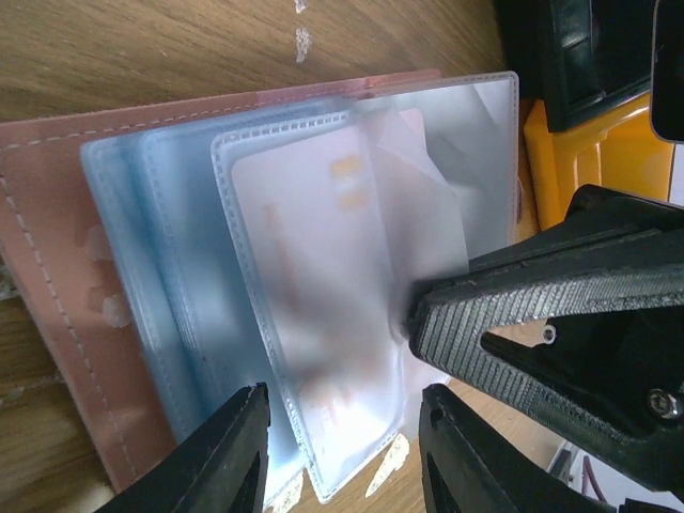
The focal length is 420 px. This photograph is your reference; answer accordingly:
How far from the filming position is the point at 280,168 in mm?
81

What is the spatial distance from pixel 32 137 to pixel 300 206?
47 mm

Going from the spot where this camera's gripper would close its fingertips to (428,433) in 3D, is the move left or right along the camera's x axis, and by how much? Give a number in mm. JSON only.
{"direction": "right", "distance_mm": 18}

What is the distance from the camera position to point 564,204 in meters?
0.27

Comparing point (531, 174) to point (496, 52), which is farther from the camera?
point (531, 174)

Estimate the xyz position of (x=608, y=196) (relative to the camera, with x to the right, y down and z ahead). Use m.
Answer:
(0.086, -0.021, 0.133)

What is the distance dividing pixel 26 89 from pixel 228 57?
0.141 ft

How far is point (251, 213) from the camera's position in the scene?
0.08 metres

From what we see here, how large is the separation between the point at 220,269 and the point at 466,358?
0.06 m

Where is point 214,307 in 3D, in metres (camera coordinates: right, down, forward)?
(-0.026, 0.010, 0.088)

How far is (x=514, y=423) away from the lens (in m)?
0.34

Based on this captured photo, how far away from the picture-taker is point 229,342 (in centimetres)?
9.1

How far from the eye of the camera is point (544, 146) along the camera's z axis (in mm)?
258

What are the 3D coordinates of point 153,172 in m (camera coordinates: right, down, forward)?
(-0.034, -0.016, 0.077)

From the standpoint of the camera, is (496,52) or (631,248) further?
(496,52)

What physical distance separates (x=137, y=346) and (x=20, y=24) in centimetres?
5.9

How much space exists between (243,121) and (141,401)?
65 millimetres

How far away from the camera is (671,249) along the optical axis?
3.58 inches

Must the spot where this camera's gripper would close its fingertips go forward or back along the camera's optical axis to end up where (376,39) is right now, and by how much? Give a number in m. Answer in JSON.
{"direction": "forward", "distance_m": 0.046}

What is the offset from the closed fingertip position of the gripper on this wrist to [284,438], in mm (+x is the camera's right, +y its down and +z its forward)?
(-14, 10, 8)

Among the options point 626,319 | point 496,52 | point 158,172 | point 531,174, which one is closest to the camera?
point 158,172

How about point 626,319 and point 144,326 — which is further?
point 626,319

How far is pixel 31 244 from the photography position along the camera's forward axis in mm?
70

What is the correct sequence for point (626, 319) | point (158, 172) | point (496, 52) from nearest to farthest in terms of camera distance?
point (158, 172) < point (626, 319) < point (496, 52)

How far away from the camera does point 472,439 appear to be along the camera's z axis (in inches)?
2.62

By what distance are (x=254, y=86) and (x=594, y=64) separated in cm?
19.5

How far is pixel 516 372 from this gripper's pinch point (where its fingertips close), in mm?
40
